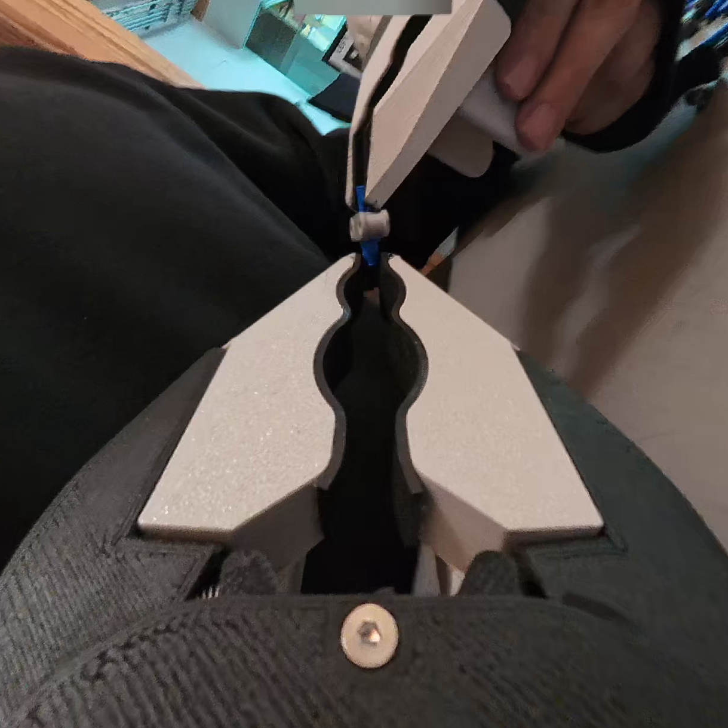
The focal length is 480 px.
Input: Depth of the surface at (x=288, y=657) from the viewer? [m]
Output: About 0.053 m.
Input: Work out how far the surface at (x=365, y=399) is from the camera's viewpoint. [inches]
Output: About 9.4 in.
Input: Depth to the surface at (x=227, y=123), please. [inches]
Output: About 12.9 in.
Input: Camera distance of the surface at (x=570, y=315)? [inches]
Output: About 7.8 in.
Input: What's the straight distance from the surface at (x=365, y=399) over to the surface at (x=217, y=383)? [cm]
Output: About 15.3 cm.
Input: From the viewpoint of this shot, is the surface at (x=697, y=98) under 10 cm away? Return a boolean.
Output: False
